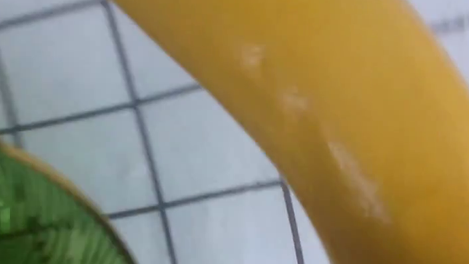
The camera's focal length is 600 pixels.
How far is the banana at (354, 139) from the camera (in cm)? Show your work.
True size ≈ 2.6 cm
Opposite edges: (292, 187), (453, 64)
Size in the image = sqrt((453 - 292)^2 + (187 - 64)^2) = 203 px
Distance = focal length * true size / size in the image = 600 * 2.6 / 203 = 7.7 cm
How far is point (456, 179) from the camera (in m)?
0.073
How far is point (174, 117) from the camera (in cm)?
24.0
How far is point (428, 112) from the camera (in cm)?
7.3
